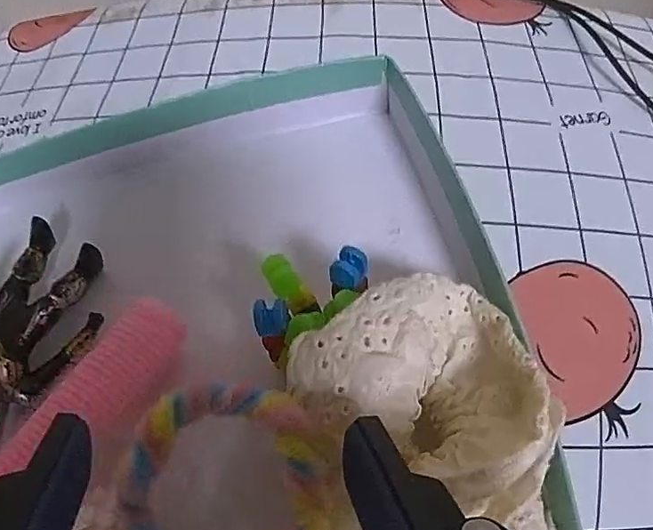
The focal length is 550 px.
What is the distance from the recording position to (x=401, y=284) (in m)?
0.153

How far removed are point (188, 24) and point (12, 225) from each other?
0.160 metres

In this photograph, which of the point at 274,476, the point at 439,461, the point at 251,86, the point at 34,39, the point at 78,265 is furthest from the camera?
the point at 34,39

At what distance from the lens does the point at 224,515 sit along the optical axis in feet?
0.534

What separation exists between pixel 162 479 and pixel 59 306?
7.5 centimetres

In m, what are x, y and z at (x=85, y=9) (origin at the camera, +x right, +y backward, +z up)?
(-0.171, -0.351, 0.196)

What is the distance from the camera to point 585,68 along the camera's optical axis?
0.851 feet

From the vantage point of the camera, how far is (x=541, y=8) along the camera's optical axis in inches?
11.20

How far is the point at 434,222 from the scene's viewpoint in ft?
0.703

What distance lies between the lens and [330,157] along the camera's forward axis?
0.233 m

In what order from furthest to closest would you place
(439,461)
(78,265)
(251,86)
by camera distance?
(251,86) > (78,265) > (439,461)

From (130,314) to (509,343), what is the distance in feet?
0.396

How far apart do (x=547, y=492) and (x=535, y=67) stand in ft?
0.684

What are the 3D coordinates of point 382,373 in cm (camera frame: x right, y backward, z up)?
(1.5, -13.9, -2.8)

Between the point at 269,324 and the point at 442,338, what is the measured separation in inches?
1.96

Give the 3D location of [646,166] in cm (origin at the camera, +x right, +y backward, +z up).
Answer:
(15.5, -22.6, 4.6)

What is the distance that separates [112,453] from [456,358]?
0.349 feet

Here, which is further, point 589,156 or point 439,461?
point 589,156

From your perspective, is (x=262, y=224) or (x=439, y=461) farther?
(x=262, y=224)

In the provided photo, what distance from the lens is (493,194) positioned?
0.223 metres

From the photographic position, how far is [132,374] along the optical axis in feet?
0.518

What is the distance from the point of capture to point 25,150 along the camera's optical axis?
216 mm

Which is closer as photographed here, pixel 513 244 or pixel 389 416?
pixel 389 416
